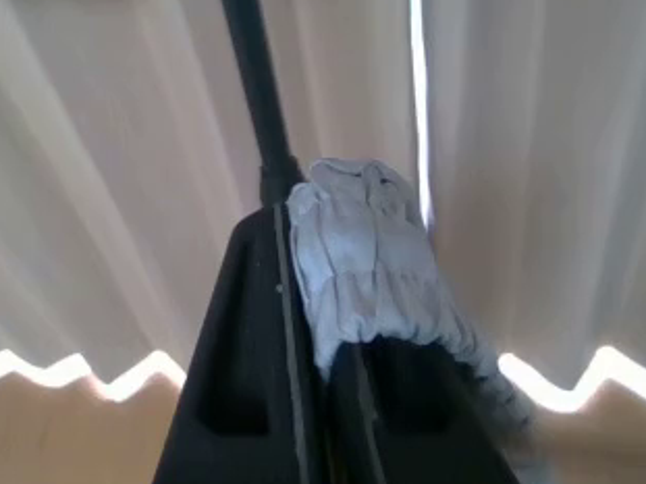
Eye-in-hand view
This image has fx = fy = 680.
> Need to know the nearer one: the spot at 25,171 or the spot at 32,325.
spot at 25,171
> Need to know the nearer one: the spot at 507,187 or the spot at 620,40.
spot at 620,40
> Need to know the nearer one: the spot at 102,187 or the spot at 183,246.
spot at 102,187
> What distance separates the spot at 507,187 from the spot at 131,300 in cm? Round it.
60
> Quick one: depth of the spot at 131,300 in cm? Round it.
109
